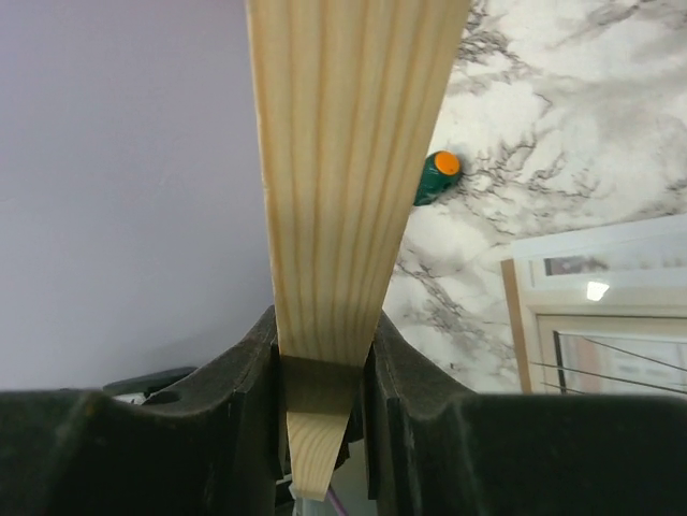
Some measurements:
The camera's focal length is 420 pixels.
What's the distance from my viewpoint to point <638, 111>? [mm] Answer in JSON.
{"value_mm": 237}
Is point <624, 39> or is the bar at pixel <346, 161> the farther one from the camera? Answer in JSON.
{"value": "point <624, 39>"}
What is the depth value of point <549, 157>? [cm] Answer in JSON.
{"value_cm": 29.0}
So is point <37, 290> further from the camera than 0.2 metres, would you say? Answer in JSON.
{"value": true}
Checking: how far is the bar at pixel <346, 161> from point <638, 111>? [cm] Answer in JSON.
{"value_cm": 25.0}
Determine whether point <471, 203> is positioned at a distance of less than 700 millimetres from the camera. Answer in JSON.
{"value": true}
